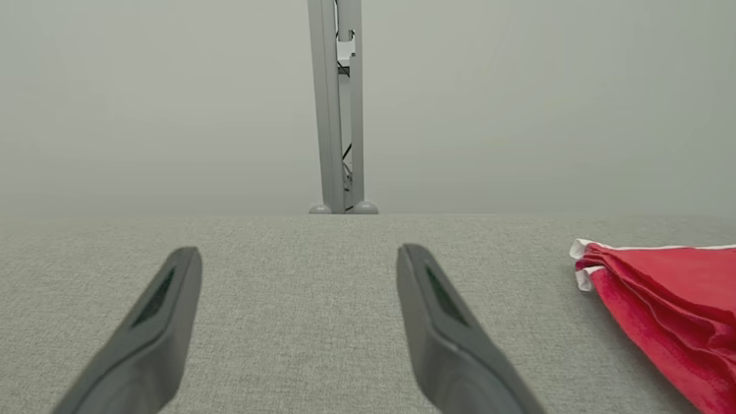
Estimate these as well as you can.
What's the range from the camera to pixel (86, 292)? 33.7 centimeters
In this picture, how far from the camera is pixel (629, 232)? 44.3 centimeters
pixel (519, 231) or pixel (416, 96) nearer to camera pixel (519, 231)
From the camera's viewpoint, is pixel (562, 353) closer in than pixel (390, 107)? yep
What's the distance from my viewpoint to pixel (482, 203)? 78.4 centimeters
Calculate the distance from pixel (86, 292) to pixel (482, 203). 59.5 centimeters
